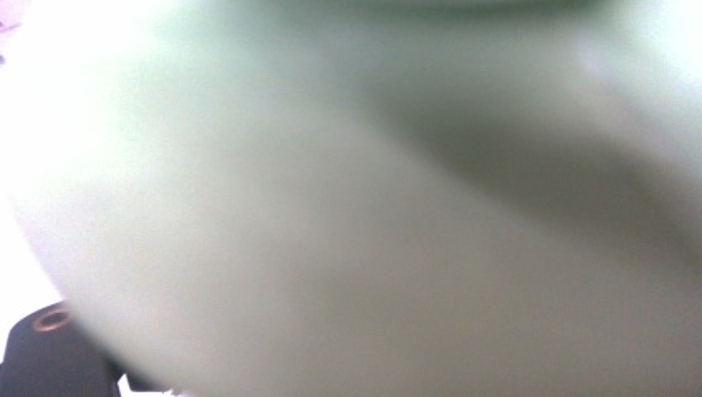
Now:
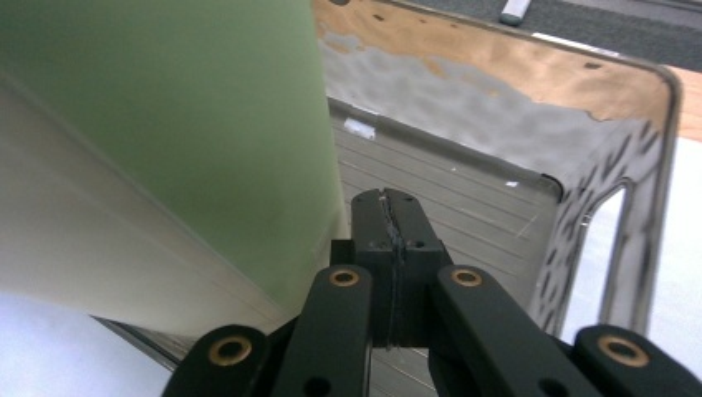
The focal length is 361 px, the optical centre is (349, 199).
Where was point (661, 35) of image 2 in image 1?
out of view
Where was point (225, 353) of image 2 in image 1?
on the gripper
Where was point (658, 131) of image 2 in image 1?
out of view
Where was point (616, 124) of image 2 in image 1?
out of view
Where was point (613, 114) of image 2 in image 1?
out of view
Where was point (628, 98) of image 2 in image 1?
out of view
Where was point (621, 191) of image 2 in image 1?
out of view
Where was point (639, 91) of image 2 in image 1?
out of view
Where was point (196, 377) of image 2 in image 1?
on the gripper
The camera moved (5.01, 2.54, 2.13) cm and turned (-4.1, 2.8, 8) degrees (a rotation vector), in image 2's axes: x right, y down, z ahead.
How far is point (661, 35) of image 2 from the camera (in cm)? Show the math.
Match in image 1: out of view, so can't triangulate
Depth by eye ≈ 110.1 cm
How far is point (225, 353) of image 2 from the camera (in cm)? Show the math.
Match in image 1: it moves with the camera, so can't triangulate
Depth by eye ≈ 5.8 cm
